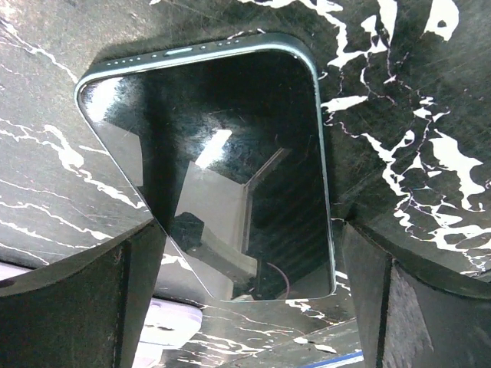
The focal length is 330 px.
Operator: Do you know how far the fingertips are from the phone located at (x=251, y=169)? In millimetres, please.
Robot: about 42 mm
